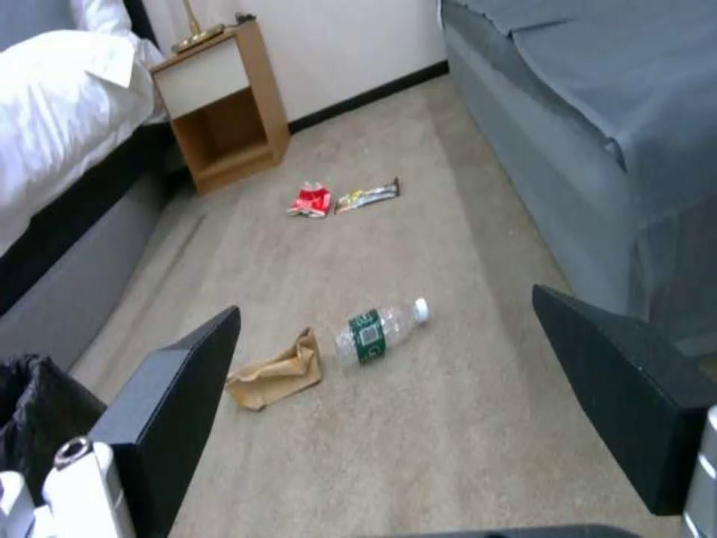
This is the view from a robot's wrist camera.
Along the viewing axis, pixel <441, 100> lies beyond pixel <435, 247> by 2.2 feet.
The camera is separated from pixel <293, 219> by 4.0 feet.
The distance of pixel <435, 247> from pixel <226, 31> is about 4.0 feet.
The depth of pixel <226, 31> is 5.0 feet.
